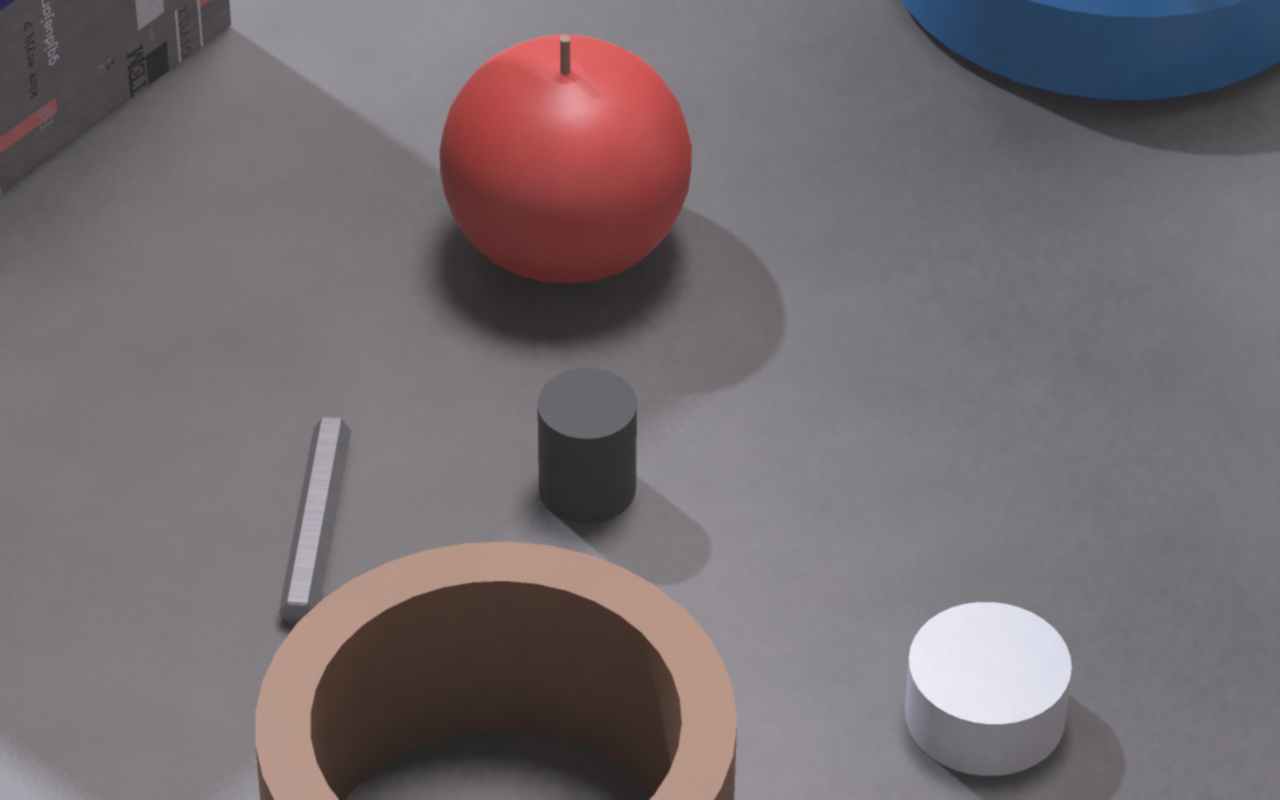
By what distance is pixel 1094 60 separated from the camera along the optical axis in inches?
43.85

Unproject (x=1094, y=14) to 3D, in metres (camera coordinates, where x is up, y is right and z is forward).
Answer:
(0.094, 0.111, 1.104)

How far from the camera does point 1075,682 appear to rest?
39.06 inches

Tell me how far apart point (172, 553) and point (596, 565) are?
0.385ft

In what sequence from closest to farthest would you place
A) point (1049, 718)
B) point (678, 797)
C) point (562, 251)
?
point (678, 797), point (1049, 718), point (562, 251)

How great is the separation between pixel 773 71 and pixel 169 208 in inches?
6.18

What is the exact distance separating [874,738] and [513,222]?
0.16 metres

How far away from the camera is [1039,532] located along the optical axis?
40.31 inches

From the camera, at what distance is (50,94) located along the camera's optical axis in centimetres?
109.6

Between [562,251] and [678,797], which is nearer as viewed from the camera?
[678,797]

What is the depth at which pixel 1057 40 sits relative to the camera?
3.649ft

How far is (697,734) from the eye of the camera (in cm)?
91.8

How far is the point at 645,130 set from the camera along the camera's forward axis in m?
1.05

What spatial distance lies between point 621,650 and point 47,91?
0.787 feet

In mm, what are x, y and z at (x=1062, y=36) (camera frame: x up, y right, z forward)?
(90, 104, 1111)

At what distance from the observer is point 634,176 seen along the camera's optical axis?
104.6 cm

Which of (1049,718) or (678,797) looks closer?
(678,797)

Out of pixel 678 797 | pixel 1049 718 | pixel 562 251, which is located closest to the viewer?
pixel 678 797

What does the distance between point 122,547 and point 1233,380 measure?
10.32 inches

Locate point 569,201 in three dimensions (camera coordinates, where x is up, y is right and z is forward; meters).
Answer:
(0.046, -0.016, 1.042)

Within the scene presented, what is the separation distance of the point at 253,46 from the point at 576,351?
0.14 meters

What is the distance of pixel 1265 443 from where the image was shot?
1.04 m

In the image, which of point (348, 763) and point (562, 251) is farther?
point (562, 251)
